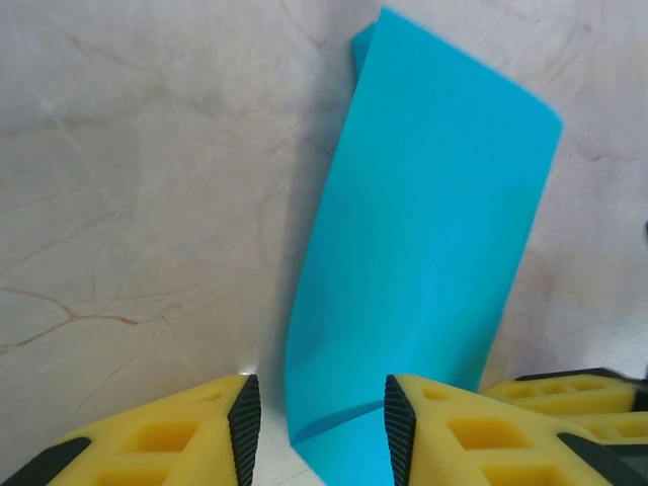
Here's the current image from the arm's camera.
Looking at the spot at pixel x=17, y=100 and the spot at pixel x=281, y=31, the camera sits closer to the spot at pixel x=17, y=100.
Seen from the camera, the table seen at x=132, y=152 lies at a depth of 7.7 centimetres.
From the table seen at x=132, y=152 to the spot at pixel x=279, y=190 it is 3.3 centimetres.
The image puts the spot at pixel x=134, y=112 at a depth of 7.7 centimetres.
